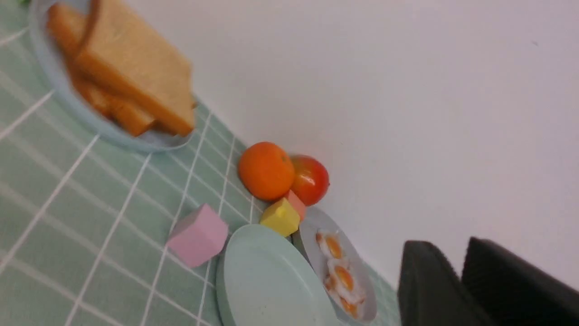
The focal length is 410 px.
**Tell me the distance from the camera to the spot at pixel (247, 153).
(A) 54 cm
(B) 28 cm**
(A)

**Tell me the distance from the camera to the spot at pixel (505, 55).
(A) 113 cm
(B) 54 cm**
(B)

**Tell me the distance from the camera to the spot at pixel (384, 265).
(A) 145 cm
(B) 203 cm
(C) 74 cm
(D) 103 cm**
(C)

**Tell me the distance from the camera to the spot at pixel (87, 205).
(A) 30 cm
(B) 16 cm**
(A)

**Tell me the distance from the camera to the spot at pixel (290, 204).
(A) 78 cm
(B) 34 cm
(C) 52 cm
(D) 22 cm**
(C)

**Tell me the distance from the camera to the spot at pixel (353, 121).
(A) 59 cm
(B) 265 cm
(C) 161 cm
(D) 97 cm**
(A)

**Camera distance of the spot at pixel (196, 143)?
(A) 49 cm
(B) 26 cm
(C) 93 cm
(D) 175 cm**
(A)

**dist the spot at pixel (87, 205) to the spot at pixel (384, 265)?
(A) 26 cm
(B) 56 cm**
(B)

